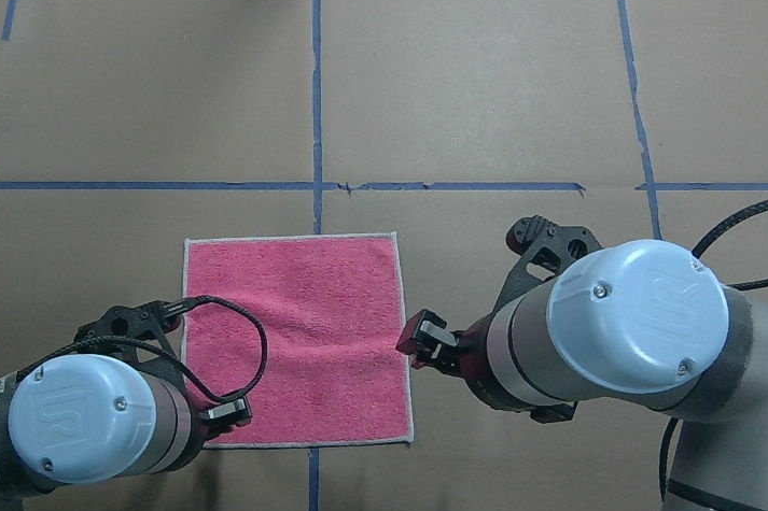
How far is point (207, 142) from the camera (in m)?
0.924
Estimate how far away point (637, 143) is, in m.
0.926
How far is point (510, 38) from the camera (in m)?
0.978
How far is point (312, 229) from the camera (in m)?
0.877
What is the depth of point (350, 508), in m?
0.765
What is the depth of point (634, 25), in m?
0.982
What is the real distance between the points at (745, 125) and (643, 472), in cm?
45.9
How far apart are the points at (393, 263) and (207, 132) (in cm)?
28.4
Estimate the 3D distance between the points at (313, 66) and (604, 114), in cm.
36.9
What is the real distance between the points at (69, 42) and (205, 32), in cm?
17.5
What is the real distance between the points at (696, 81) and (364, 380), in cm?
57.7
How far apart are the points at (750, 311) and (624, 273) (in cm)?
8.8
